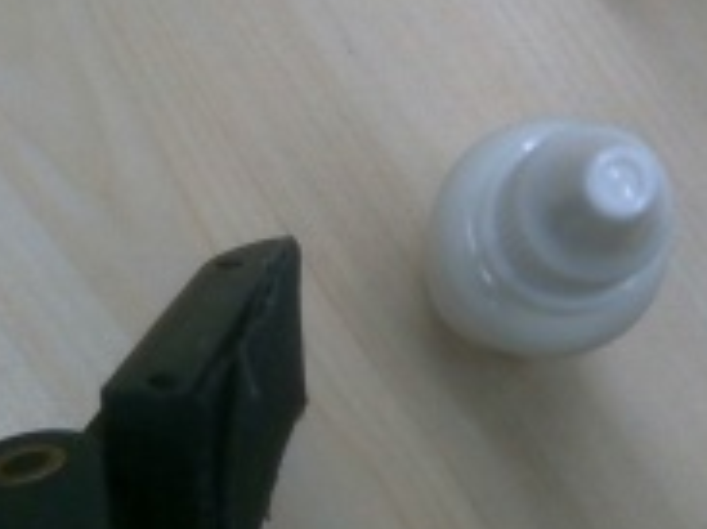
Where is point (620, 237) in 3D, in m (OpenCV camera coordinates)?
(0.024, -0.002, 0.074)

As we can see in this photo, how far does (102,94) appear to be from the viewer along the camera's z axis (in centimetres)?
15.9

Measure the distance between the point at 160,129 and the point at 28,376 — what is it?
49mm

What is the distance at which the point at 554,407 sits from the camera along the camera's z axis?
0.149 m

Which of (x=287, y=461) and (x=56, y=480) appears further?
(x=287, y=461)

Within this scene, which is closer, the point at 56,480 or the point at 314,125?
the point at 56,480

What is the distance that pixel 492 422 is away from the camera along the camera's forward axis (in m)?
0.149

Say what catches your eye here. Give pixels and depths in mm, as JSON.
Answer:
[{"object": "small white bottle", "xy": [554, 241], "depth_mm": 79}]

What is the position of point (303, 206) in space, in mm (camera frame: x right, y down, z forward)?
(-9, -11, 155)

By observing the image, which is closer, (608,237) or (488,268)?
(608,237)

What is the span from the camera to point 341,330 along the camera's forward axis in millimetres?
153

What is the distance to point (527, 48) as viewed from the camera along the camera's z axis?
0.155 m

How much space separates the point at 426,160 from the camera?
15.4 cm

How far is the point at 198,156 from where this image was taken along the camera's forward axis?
157 millimetres

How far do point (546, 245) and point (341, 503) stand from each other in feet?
0.278

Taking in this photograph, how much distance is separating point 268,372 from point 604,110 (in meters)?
0.094

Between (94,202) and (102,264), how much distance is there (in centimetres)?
1.1

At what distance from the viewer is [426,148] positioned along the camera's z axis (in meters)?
0.155
